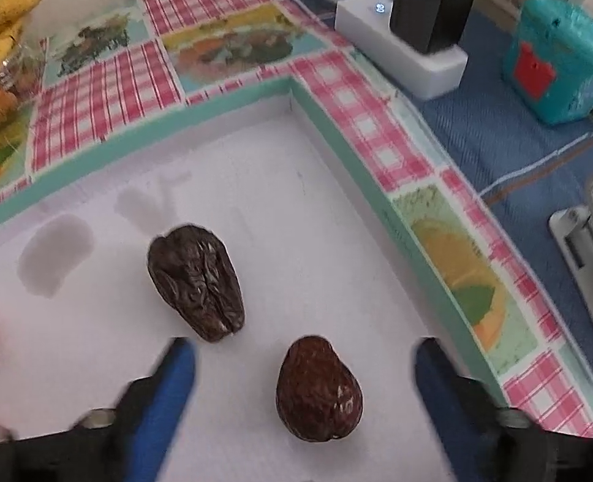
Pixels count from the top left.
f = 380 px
- What depth does the camera see the white tray at pixel (243, 168) at in centimeters? Roughly is fine.
- 22 centimetres
- In this picture, how far from the camera is the spot at (245, 309) in centimeters? Roughly is fine.
- 17 centimetres
- camera to the spot at (272, 387) distance pls
[centimeters] Roughly is fine.
- 16 centimetres
- Depth of the spot at (551, 65) from the viewer in centimeters? Roughly is fine.
- 21 centimetres
- Estimate depth: the spot at (22, 183). [centimeters] Roughly is fine.
- 22 centimetres
- i need the depth for the spot at (173, 233)
[centimeters] Roughly is fine.
- 16 centimetres
- how far away is the spot at (121, 38) from the camera in this shot
[centimeters] Roughly is fine.
- 31 centimetres
- Estimate depth: the spot at (423, 273). [centimeters] Roughly is fine.
- 16 centimetres
